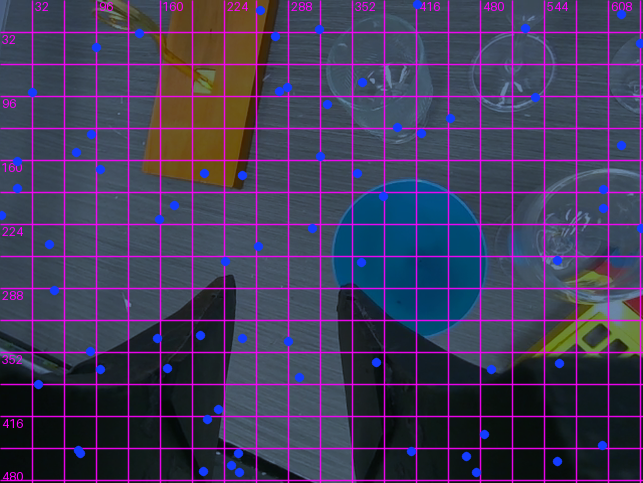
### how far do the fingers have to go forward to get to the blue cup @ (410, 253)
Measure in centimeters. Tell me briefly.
Approx. 10.2 cm.

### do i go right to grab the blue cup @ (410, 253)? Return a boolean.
true

